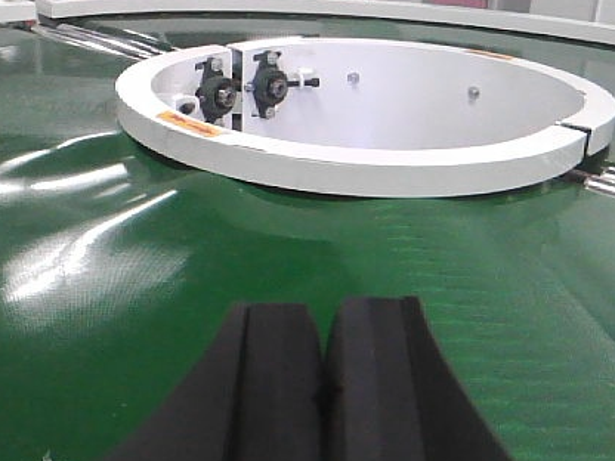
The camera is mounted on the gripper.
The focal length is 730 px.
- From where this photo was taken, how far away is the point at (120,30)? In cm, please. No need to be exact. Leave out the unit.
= 130
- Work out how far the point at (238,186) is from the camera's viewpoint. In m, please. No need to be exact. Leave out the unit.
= 0.65
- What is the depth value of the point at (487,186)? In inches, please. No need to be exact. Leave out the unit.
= 26
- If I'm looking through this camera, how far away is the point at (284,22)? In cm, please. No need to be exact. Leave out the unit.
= 150
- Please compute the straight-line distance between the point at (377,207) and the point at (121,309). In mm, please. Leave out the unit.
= 250
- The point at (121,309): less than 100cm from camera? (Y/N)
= Y.
